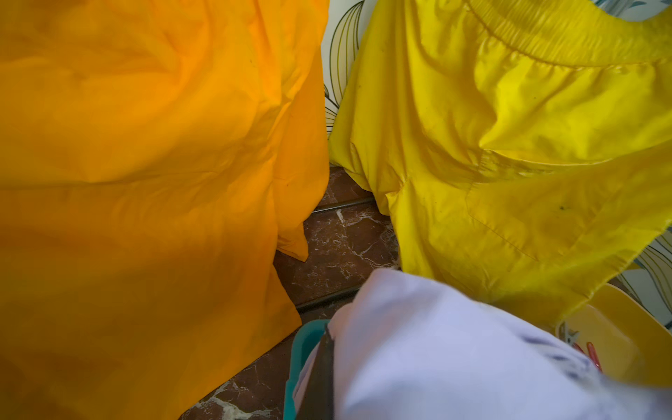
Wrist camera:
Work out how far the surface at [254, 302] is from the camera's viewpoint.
about 35.3 centimeters
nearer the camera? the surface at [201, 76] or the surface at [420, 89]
the surface at [201, 76]
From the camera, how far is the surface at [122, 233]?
about 18.3 centimeters
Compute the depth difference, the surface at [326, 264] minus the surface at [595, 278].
about 21.5 centimeters
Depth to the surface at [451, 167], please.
about 34.7 centimeters
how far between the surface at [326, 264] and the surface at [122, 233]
about 34.5 centimeters
